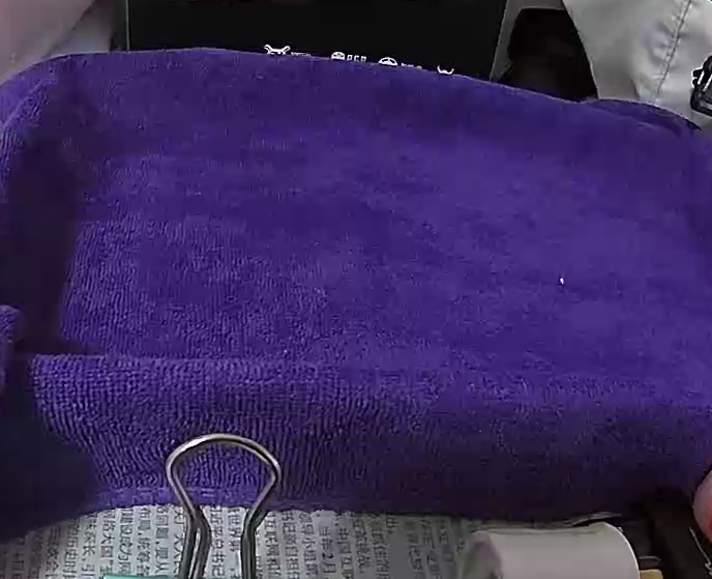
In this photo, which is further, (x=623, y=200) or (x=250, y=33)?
(x=250, y=33)

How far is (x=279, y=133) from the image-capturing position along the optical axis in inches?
10.85

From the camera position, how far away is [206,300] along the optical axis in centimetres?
18.0

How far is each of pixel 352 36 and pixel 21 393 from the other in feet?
0.973

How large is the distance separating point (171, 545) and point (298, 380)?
0.045m

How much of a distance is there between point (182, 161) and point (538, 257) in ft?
0.468

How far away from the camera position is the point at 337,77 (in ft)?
0.931

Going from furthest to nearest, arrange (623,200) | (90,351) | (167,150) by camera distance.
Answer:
(623,200), (167,150), (90,351)

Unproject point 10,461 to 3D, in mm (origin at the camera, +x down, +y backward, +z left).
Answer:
(30, -103, 64)

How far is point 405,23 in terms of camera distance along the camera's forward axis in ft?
1.124

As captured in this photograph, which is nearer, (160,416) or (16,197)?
(160,416)

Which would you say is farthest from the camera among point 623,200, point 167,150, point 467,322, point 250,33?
point 250,33

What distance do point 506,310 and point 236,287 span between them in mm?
86

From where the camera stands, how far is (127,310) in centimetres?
17.2

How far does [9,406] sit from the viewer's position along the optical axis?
0.099m

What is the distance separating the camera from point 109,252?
0.632 feet

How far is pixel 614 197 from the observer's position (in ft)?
0.990

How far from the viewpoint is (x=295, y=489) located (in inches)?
4.96

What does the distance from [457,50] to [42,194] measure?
0.258 m

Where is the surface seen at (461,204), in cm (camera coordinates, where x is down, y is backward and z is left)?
(-3.5, -25.6, -4.3)

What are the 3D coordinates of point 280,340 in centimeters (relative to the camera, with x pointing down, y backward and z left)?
(1.4, -17.1, 2.0)

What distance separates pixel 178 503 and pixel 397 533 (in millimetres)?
49

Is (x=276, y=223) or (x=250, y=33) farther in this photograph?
(x=250, y=33)
